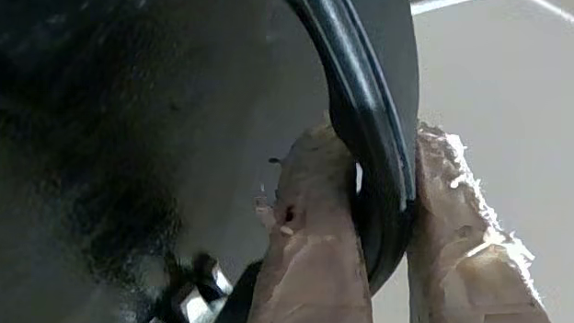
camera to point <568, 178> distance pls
0.391 m.
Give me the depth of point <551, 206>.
0.395 m.
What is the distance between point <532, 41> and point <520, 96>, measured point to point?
0.041 m.
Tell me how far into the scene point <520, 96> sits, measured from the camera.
0.407 m.
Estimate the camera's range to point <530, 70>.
0.408 m.
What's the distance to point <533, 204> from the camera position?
0.394 m.
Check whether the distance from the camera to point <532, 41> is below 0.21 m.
No.
